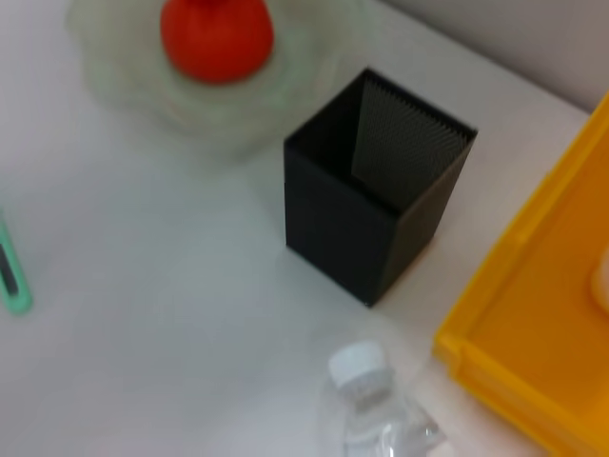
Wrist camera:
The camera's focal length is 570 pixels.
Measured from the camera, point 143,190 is 16 in away.
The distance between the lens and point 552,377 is 13 in.
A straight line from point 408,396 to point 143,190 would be 9 in long.
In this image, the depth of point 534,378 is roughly 13 in.
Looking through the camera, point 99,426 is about 13 in away.
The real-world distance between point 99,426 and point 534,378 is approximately 10 in.
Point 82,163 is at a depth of 16 in.
